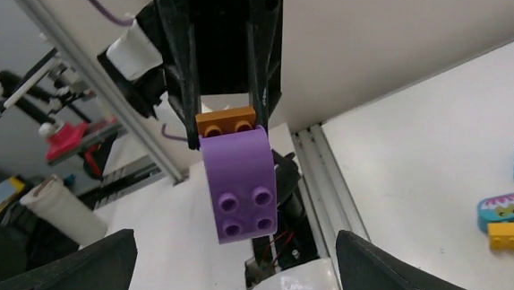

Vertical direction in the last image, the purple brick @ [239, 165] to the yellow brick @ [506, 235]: down.
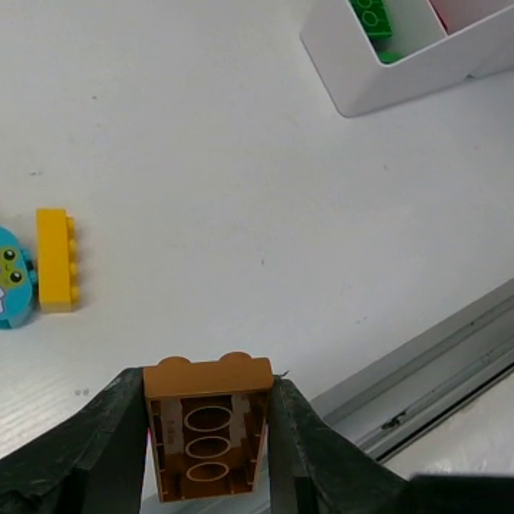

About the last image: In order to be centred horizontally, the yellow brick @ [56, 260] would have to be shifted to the right.
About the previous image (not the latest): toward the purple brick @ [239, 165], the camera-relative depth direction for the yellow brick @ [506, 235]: closer
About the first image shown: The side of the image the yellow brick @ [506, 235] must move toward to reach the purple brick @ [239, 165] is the left.
